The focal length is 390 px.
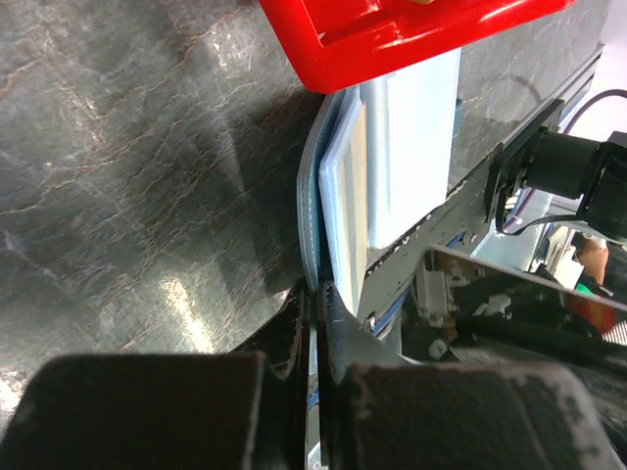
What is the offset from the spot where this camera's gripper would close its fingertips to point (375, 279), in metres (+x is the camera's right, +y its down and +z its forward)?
(0.039, 0.009, 0.107)

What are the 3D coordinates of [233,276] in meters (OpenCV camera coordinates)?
(-0.034, 0.016, 0.152)

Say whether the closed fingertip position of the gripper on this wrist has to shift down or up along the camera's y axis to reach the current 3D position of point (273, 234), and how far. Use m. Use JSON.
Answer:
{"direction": "up", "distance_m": 0.020}

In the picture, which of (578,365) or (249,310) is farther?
(249,310)

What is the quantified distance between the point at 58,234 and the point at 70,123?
2.8 cm

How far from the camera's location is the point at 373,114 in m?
0.163

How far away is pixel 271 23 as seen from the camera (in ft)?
0.302

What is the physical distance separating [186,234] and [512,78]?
0.310m

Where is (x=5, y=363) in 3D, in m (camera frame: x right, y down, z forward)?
(-0.082, 0.033, 0.099)

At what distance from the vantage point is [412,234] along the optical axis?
0.277 m

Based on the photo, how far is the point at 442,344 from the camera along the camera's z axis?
126mm

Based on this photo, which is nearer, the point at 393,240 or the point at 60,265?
the point at 60,265

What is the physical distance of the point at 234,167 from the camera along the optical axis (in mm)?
132

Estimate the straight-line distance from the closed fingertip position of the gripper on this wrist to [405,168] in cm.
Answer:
8.0

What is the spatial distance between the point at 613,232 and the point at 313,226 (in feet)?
1.221

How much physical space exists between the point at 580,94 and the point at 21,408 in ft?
2.400

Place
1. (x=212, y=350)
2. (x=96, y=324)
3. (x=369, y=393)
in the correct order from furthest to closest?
(x=212, y=350) > (x=96, y=324) > (x=369, y=393)

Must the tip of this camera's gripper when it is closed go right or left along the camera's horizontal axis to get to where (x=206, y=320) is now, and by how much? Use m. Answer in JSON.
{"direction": "left", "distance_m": 0.042}

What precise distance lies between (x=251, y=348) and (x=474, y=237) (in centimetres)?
36.6

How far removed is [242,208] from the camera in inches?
5.58

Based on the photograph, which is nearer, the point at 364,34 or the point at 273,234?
the point at 364,34

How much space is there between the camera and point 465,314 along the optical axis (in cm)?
12.3

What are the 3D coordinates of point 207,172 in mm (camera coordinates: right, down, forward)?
(-36, -20, 124)

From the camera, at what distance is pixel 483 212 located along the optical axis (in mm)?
395

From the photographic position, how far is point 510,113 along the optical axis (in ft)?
1.148

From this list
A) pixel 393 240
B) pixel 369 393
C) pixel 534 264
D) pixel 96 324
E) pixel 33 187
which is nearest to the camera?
pixel 369 393

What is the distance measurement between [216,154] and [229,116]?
0.51 inches
